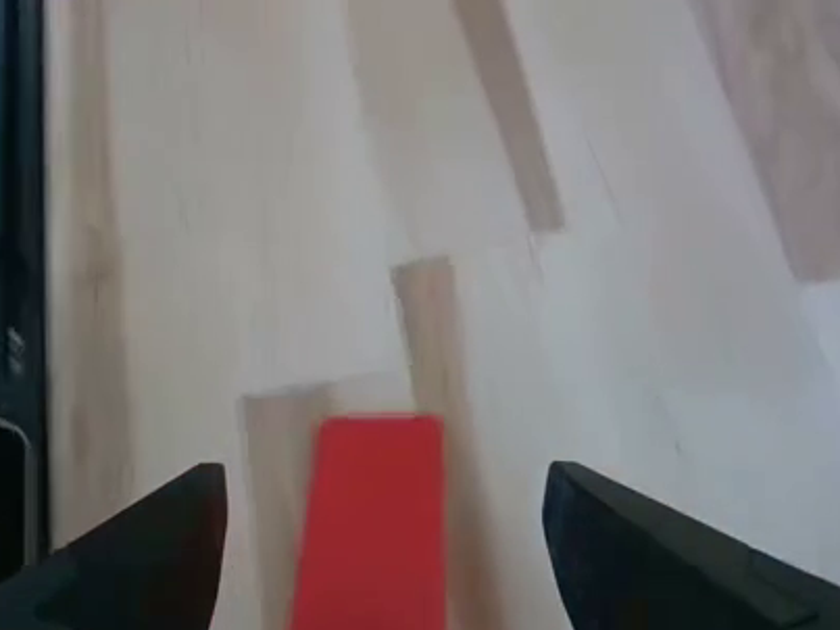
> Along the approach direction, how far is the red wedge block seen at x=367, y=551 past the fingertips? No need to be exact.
2 centimetres
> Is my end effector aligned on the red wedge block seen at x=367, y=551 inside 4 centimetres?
yep
